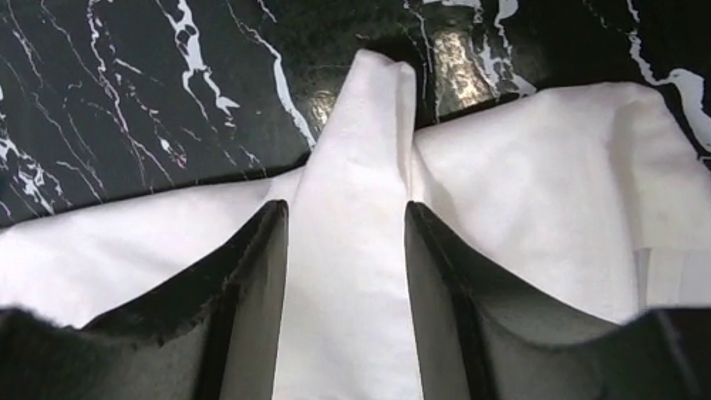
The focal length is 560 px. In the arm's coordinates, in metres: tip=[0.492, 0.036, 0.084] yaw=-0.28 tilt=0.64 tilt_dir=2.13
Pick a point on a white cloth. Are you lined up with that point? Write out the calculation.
White cloth: at (578, 185)
Going straight down, the gripper lands at: (441, 114)
Gap right in the picture ≈ 0.051 m
Gap up in the picture ≈ -0.015 m
Picture right, in the arm's axes = (cos(yaw), sin(yaw)) = (cos(-0.28), sin(-0.28)) = (0.961, -0.276)
Picture up, in the arm's axes = (-sin(yaw), cos(yaw)) = (0.276, 0.961)
Move = gap right · picture right + gap up · picture up = 0.051 · (0.961, -0.276) + (-0.015) · (0.276, 0.961) = (0.045, -0.028) m
New position = tip + move = (0.492, 0.036) + (0.045, -0.028) = (0.537, 0.008) m
Distance to move = √(0.045² + (-0.028)²) = 0.053 m
Lined up (within 0.02 m)? 0.053 ≥ 0.02, so no
